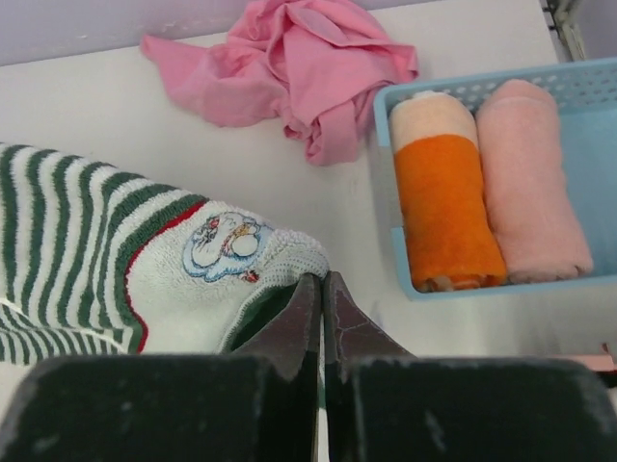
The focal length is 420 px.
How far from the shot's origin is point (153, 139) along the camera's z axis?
1.702ft

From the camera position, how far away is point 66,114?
21.59 inches

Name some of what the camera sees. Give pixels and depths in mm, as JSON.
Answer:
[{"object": "pink roll", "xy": [527, 183], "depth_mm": 351}, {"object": "orange roll", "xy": [445, 197], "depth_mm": 351}, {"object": "pink towel", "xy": [292, 63], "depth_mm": 438}]

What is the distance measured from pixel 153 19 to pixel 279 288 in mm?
523

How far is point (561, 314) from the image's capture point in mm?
395

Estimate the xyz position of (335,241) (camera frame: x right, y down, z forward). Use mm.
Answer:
(30, 11, 449)

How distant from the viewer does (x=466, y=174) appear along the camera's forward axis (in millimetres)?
362

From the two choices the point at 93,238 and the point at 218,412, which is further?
the point at 93,238

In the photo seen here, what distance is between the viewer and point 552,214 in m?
0.337

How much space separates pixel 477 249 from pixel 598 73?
0.233 m

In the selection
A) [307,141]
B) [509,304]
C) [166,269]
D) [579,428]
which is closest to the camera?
[579,428]

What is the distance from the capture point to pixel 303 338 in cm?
8.7

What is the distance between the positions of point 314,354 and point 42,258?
14.9cm

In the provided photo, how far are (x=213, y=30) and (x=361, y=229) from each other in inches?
13.40

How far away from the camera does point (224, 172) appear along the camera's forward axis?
49.2 centimetres

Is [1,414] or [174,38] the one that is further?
[174,38]

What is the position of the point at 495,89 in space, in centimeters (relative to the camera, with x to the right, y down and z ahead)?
(18.5, -14.0, 40.3)

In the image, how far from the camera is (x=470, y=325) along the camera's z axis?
0.404m
